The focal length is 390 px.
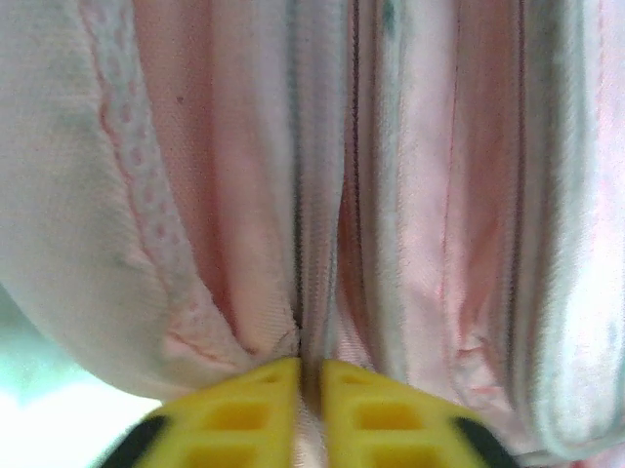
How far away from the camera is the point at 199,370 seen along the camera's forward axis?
0.273 ft

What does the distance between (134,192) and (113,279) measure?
0.059 ft

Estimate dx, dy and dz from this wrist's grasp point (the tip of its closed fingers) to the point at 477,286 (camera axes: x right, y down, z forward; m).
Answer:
(0.045, -0.021, 0.009)

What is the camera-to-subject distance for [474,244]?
0.10 meters

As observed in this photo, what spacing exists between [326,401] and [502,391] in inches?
2.64

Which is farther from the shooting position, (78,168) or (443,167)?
(443,167)

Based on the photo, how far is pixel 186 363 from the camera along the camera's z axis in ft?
0.27

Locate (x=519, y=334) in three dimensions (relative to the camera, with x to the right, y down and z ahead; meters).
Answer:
(0.056, 0.026, 0.100)

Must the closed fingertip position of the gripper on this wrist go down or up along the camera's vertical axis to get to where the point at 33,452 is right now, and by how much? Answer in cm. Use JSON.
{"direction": "down", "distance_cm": 2.2}

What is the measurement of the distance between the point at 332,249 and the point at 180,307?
3.5 centimetres

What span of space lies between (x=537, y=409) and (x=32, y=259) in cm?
13.1

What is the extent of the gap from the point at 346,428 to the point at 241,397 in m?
0.02

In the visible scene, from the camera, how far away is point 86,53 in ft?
0.21

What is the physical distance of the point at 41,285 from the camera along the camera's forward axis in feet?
0.24

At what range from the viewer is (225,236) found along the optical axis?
86 mm

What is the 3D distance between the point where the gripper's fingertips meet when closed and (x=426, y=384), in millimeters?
35

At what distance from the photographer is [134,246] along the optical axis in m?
0.07

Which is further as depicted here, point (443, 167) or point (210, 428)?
point (443, 167)

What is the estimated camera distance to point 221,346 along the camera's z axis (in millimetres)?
85

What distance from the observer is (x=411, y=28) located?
8.2 cm

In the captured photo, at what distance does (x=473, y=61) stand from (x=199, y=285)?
0.08m

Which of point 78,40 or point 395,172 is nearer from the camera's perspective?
point 78,40

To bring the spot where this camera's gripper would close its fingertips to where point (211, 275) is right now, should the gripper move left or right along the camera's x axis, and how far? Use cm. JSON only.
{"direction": "left", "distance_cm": 2.3}

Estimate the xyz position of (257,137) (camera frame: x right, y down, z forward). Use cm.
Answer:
(-1.0, -2.0, 7.9)

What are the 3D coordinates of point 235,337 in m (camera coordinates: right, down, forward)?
(-0.016, 0.023, 0.089)
